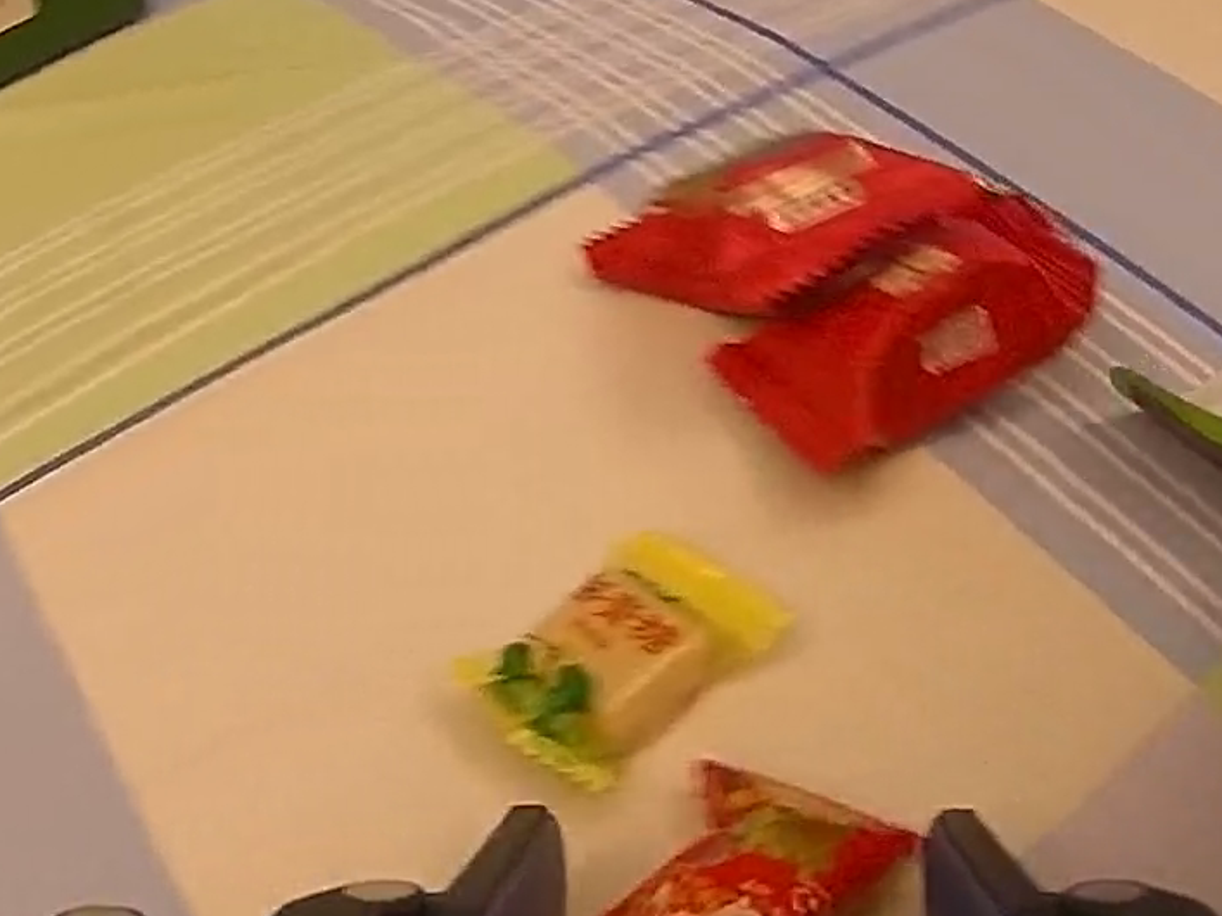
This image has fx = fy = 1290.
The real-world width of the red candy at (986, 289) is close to 3.0 cm.
